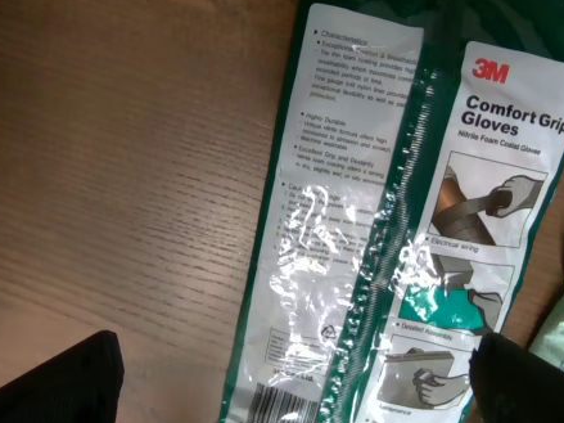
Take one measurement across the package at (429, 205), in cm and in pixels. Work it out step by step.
Actual size ≈ 13.0 cm
Edge pixels: (267, 174), (536, 226)
Size in the image = √((536 - 267)² + (226 - 174)²) = 274 px
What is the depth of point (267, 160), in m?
0.207
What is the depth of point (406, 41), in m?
0.177
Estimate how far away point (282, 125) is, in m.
0.191
